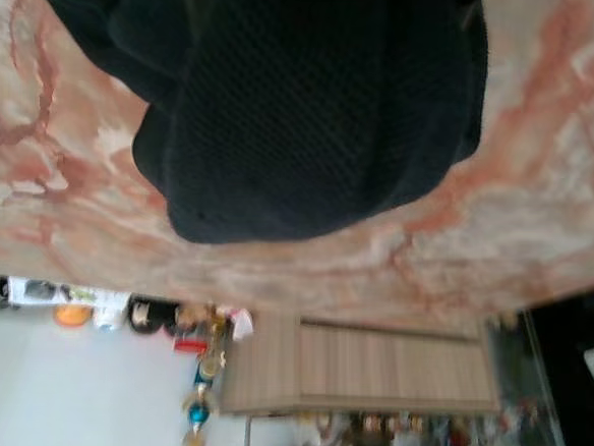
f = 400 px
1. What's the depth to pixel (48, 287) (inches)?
38.3 in
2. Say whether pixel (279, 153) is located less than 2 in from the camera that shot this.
no
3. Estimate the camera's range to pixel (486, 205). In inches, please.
15.7 in
